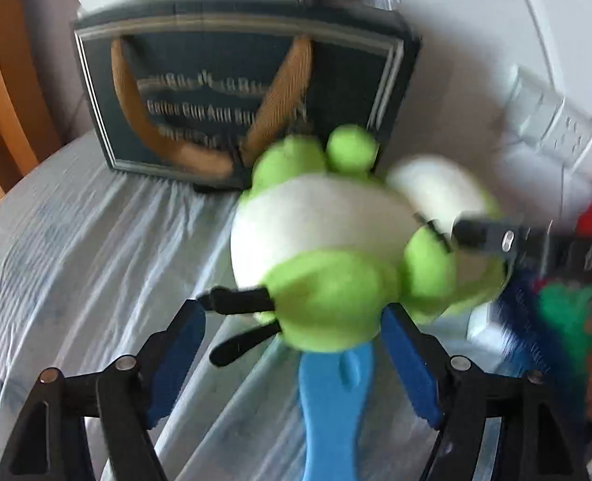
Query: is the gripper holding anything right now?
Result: it doesn't look like it's gripping anything, since its fingers are open with a gap between them.
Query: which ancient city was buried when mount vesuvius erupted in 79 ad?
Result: pompeii was buried by that eruption, along with nearby towns like herculaneum.
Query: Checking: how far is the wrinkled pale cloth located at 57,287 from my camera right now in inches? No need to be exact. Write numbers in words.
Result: Seven inches
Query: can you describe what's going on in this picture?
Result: a blurry green and white plush-looking thing sits in the middle of a wrinkled pale cloth, with a blue strip below it and black gripper fingers reaching in from the bottom. a dark box or bag with a tan strap and pale lettering stands behind it. there are what look like wall sockets and some colourful clutter off to the right.
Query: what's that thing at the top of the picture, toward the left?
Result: it's a dark box or gift bag with a light border, pale lettering and a tan strap.
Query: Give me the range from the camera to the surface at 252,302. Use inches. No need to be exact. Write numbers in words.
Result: Five inches
